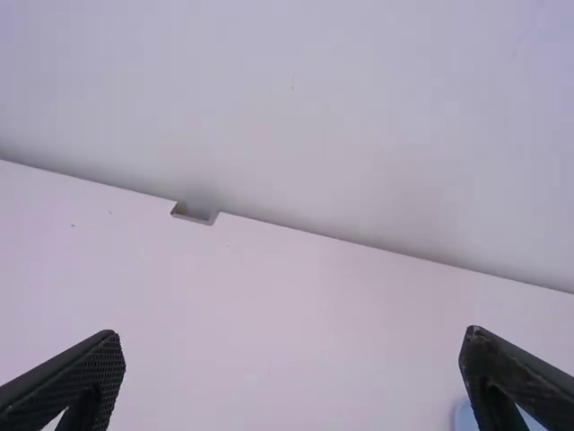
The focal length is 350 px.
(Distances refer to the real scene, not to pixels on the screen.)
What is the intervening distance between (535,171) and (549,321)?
195 mm

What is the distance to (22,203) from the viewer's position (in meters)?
0.48

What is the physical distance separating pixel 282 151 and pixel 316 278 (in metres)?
0.17

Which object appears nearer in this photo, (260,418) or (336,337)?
(260,418)

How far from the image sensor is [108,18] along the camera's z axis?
0.39m

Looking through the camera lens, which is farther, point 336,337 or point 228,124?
point 228,124

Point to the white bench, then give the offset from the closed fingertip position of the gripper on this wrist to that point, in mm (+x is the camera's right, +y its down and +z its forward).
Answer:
(288,314), offset (0, 75, 313)

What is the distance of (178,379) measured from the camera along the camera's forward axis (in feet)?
1.13

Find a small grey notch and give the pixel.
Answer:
(193, 214)

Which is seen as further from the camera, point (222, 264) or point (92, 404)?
point (222, 264)

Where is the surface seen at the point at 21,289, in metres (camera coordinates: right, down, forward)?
(-0.302, 0.079, 0.393)

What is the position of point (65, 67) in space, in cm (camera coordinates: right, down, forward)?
(-28.3, -19.3, 44.1)

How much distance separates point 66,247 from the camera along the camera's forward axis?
1.449ft

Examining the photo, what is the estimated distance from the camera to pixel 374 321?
0.41 m

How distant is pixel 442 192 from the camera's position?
17.13 inches

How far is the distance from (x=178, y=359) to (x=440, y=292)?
328 mm

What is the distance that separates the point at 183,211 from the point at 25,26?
0.958 feet

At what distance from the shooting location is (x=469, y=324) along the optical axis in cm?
42.3

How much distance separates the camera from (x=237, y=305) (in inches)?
16.11
